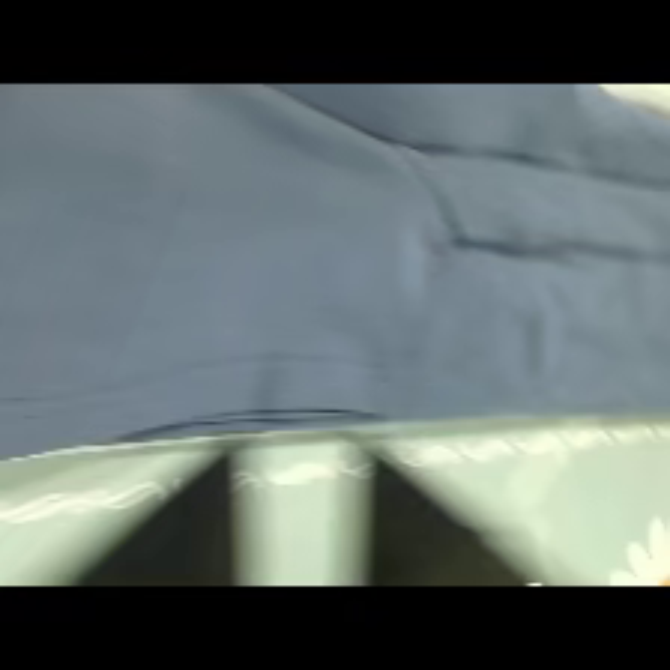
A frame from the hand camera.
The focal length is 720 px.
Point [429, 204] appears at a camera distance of 31.8 cm.
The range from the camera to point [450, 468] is 34.5 cm.
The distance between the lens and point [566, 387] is 37.0 cm.
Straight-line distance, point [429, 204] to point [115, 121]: 13.8 cm.
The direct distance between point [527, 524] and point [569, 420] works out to 5.9 cm.
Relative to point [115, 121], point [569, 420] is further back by 12.3 cm.
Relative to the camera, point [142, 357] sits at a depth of 27.2 cm.
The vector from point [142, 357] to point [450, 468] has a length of 15.9 cm.
